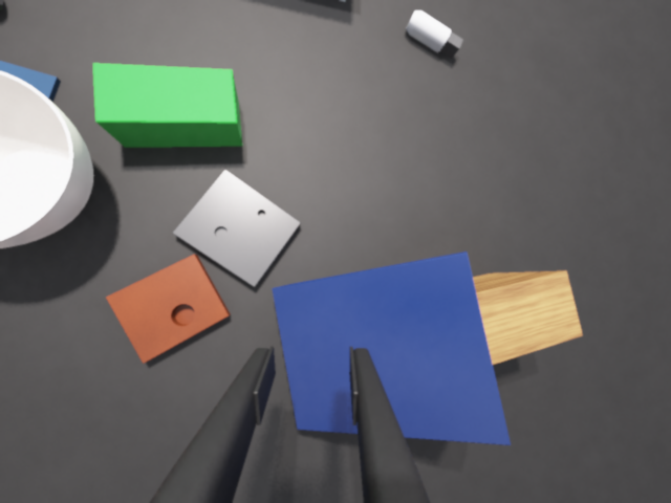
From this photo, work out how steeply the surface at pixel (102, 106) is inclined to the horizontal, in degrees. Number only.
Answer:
0
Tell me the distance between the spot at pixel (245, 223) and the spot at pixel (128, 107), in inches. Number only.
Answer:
4.3
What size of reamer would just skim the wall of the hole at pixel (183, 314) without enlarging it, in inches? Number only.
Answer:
0.7
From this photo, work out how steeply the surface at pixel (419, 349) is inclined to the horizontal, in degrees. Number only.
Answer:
37
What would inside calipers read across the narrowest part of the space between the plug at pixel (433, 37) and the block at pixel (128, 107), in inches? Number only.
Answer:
7.4
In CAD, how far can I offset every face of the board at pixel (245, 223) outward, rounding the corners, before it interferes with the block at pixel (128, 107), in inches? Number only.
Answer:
0.9
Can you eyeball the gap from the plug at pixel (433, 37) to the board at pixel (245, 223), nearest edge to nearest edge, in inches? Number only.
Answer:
9.0
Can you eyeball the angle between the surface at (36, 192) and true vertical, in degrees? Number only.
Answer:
90
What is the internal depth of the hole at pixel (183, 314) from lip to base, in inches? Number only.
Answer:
0.3
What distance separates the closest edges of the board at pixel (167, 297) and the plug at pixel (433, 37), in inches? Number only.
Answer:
11.8
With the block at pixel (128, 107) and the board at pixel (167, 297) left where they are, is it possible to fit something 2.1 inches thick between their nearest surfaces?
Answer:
Yes.
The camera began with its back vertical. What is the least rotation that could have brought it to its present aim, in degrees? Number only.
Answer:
77
